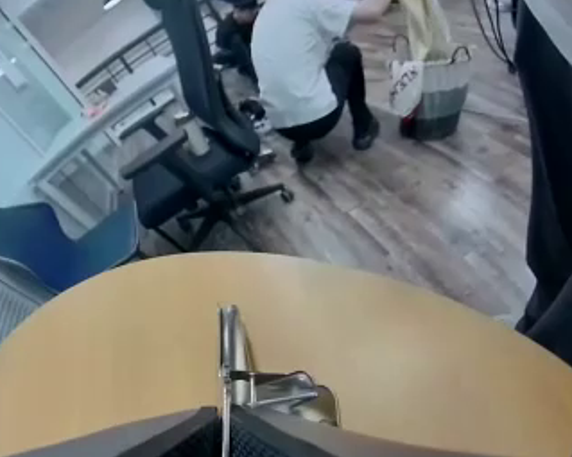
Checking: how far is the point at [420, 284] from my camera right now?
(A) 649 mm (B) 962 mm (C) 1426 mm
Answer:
B
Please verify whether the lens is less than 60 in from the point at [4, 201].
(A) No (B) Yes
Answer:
B
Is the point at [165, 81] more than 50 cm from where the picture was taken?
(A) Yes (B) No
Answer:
A
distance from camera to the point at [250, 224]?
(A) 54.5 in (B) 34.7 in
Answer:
A
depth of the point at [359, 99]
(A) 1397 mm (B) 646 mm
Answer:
A
